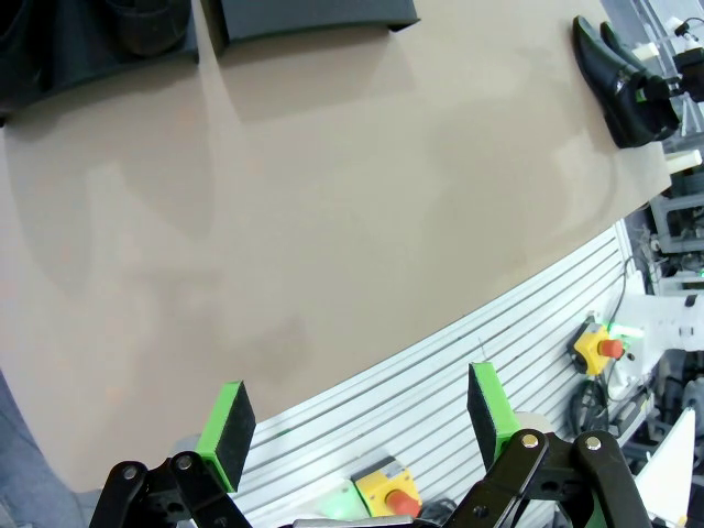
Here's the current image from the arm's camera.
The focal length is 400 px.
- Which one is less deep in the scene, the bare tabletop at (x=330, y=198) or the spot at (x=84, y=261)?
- the spot at (x=84, y=261)
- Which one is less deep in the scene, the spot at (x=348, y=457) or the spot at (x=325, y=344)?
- the spot at (x=325, y=344)
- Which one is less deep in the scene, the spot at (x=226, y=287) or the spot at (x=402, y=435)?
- the spot at (x=226, y=287)
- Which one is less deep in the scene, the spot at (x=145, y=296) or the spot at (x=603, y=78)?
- the spot at (x=145, y=296)
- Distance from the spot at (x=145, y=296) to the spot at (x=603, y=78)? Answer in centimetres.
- 76.6 centimetres
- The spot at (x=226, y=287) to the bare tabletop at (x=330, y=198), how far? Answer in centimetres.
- 13.8 centimetres
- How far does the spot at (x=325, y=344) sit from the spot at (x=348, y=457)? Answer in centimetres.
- 25.3 centimetres
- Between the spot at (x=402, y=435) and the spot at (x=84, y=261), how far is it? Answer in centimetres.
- 49.7 centimetres
